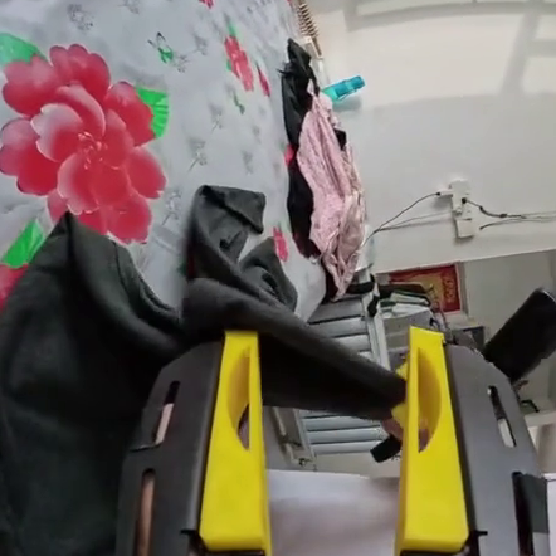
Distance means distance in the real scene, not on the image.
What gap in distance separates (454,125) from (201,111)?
203.5cm

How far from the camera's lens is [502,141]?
194.2 cm

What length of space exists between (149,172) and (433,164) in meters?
2.160

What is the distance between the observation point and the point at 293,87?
4.189ft

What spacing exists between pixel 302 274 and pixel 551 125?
2133mm

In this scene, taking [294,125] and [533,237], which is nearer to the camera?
[294,125]

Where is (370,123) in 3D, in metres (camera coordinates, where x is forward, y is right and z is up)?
(2.236, 0.583, 1.054)

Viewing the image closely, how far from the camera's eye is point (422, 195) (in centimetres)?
221.0

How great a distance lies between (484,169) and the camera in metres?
2.022

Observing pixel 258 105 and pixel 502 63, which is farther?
pixel 502 63

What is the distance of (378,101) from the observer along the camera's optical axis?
7.171 ft

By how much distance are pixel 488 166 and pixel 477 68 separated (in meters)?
0.686

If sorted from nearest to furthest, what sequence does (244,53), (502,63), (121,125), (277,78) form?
(121,125) → (244,53) → (277,78) → (502,63)

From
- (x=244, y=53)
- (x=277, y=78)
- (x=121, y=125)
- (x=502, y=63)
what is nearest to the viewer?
(x=121, y=125)

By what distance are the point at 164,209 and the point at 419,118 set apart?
219.3cm

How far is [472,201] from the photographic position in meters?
2.074

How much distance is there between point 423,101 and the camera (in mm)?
2081

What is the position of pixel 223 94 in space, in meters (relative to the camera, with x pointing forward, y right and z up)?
(0.729, -0.129, 0.397)

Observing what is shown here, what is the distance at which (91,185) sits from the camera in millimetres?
340

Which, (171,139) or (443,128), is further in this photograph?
(443,128)

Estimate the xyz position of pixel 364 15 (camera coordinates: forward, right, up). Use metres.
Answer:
(2.072, 0.501, 1.845)

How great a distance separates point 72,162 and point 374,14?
2.564 meters

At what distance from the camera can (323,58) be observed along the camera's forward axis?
223.5 centimetres
